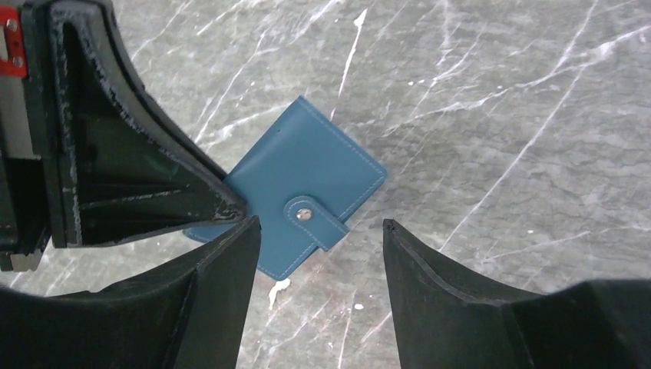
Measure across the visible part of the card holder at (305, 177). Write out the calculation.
Real span ≈ 7.6 cm
Opposite edges: (247, 153), (343, 237)
Apparent span = √((343 - 247)² + (237 - 153)²) = 128 px
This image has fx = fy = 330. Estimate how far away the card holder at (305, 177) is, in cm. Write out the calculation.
Distance from the camera = focal length × real span / apparent span = 330 × 7.6 / 128 = 19.6 cm
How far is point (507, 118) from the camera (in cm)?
31.5
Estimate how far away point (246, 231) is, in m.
0.125
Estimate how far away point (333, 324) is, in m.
0.324
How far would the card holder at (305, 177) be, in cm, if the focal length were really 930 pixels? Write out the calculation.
Distance from the camera = focal length × real span / apparent span = 930 × 7.6 / 128 = 55.2 cm
